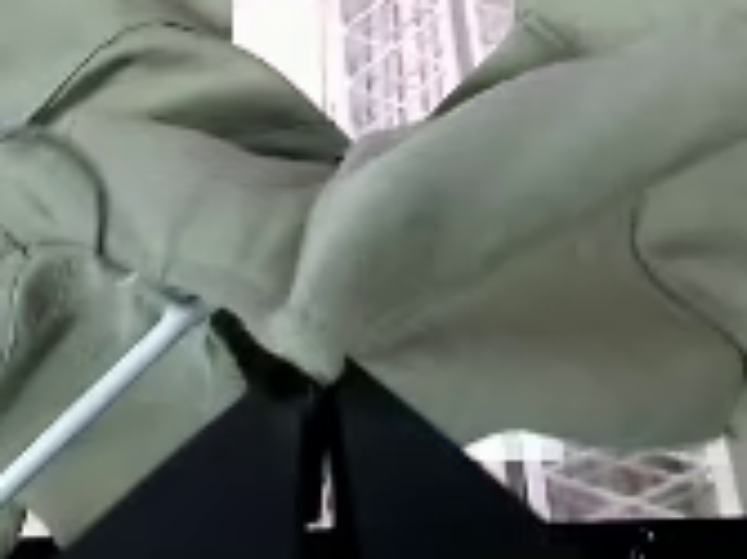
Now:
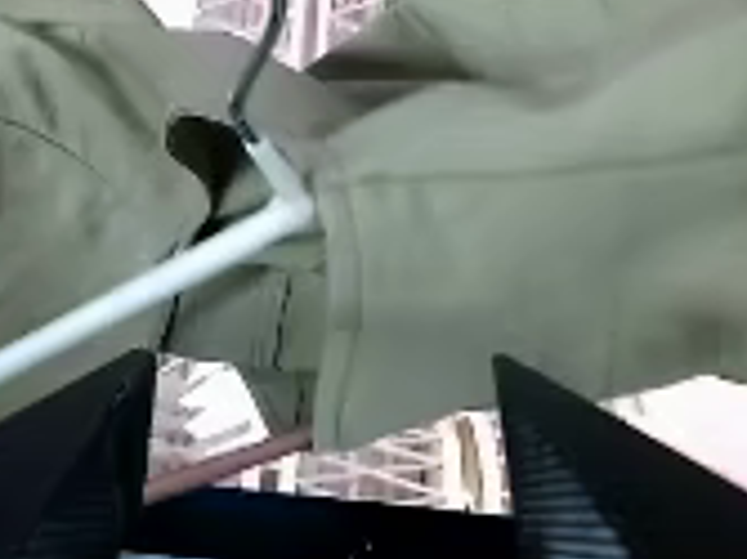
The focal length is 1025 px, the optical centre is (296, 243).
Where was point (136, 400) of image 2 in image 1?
on the gripper
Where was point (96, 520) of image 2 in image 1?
on the gripper
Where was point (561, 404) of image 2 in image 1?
on the gripper
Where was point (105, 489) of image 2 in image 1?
on the gripper
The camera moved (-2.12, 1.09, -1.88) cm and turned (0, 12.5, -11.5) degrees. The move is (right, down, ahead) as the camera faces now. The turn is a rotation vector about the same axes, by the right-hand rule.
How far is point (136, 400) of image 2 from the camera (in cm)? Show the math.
Same point in image 1: it moves with the camera, so can't triangulate
Depth by eye ≈ 15.3 cm
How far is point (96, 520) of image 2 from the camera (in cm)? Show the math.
Same point in image 1: it moves with the camera, so can't triangulate
Depth by eye ≈ 13.9 cm
